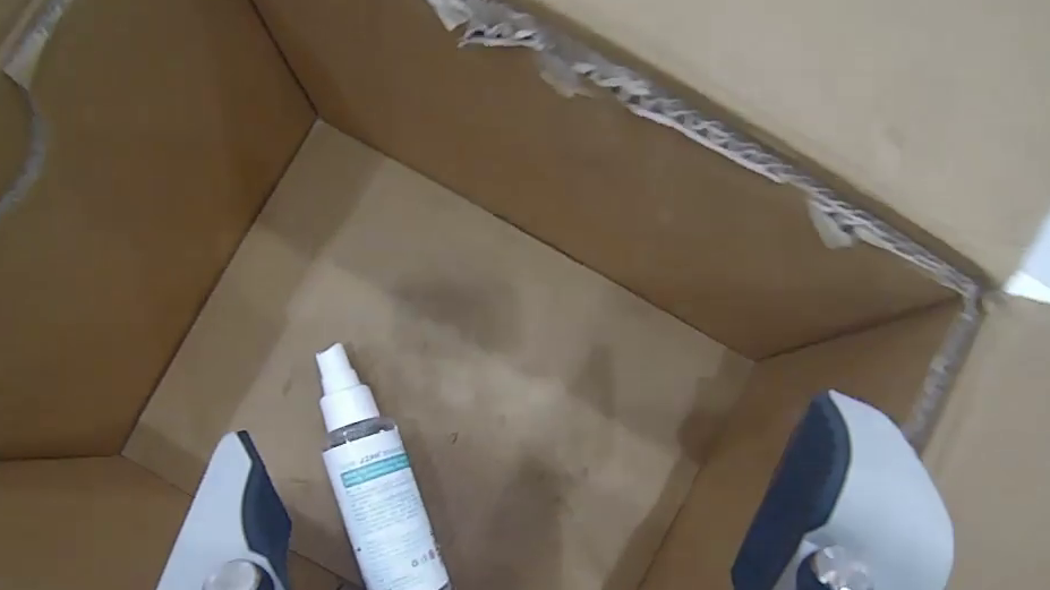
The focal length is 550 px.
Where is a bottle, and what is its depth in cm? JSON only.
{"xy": [366, 462], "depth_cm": 26.3}
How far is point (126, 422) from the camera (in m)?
0.287
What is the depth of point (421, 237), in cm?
31.0
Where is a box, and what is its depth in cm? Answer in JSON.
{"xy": [638, 117], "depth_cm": 17.0}
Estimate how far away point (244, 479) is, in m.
0.097
